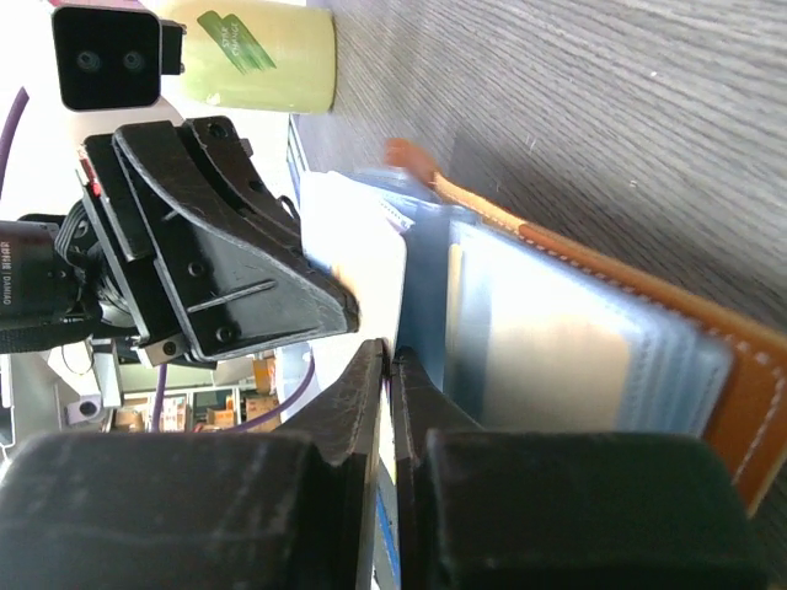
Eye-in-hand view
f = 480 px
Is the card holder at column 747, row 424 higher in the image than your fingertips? No.
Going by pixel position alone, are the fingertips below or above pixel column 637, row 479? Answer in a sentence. In the photo, the fingertips are above pixel column 637, row 479.
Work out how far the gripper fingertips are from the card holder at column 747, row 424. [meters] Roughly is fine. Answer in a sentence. From the end effector fingertips to the card holder at column 747, row 424 it is 0.09 meters.
